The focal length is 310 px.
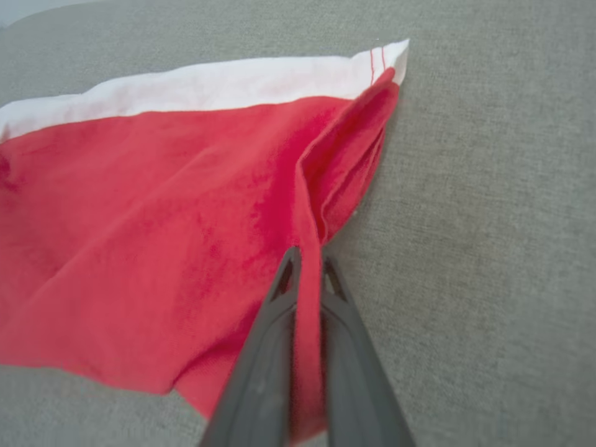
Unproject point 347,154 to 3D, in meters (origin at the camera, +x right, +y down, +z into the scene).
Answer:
(0.020, -0.029, 0.127)

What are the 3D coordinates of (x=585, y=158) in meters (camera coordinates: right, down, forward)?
(0.096, -0.022, 0.094)

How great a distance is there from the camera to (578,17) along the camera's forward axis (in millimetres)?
114

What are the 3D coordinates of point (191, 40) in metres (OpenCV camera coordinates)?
(-0.075, -0.130, 0.227)

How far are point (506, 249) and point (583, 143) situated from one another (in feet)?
0.149

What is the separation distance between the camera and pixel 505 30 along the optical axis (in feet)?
0.409

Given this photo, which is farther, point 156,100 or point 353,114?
point 156,100

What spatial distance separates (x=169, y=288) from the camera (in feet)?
0.412

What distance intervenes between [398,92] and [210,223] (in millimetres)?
100

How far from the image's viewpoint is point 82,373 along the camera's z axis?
0.128 m

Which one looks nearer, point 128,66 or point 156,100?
point 156,100

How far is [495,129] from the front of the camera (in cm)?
11.0

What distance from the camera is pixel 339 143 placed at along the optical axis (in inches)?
5.07

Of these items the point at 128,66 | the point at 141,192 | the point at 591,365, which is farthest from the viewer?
the point at 128,66

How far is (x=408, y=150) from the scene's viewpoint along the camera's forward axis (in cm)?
12.3

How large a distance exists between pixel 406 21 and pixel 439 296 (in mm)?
134

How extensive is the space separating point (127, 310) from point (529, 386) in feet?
0.483

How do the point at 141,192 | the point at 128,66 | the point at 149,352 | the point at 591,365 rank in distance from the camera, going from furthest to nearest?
the point at 128,66 > the point at 141,192 > the point at 149,352 > the point at 591,365

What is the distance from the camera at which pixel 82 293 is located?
135 mm

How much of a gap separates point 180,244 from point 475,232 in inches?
4.55

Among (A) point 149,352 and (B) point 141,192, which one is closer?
(A) point 149,352

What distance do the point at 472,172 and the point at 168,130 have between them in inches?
6.02

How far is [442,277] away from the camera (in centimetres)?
10.0
